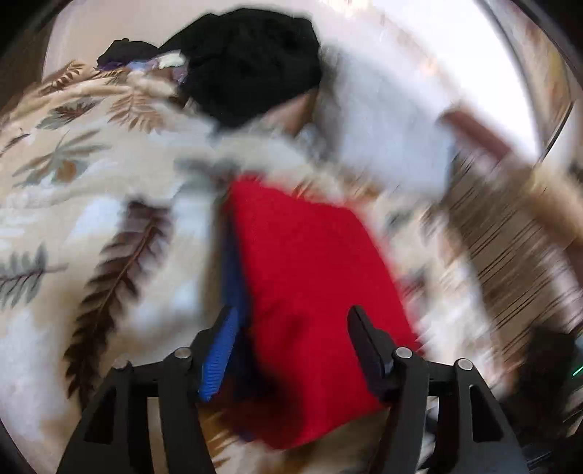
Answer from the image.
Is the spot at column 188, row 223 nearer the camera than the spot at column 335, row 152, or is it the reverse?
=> The spot at column 188, row 223
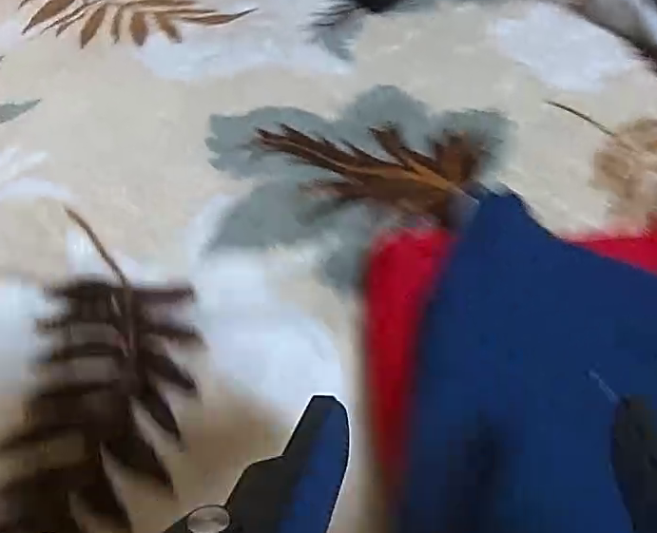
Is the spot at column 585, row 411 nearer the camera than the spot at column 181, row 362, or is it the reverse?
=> The spot at column 585, row 411
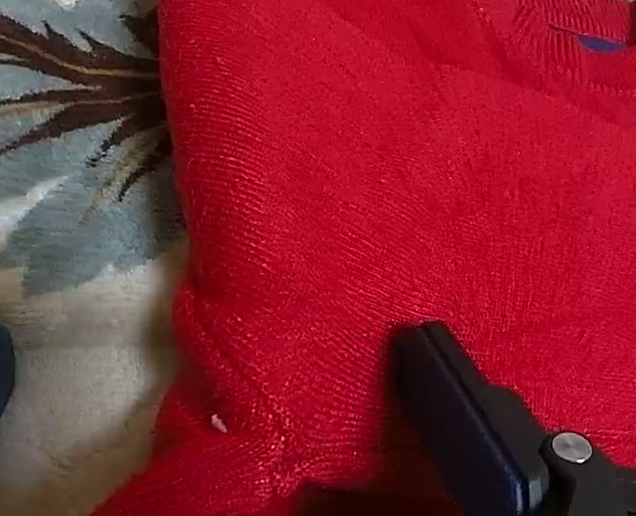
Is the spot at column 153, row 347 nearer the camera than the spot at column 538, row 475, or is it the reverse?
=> The spot at column 538, row 475
